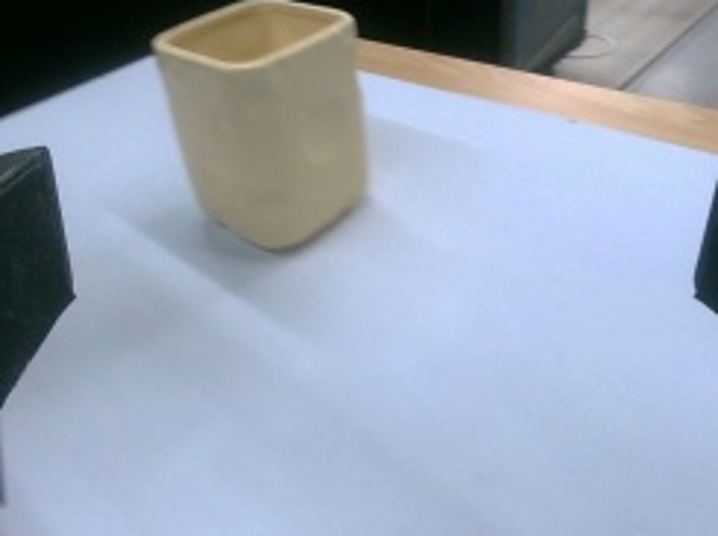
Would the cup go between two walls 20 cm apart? Yep
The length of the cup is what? About 13.8 cm
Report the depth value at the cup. About 29.7 cm
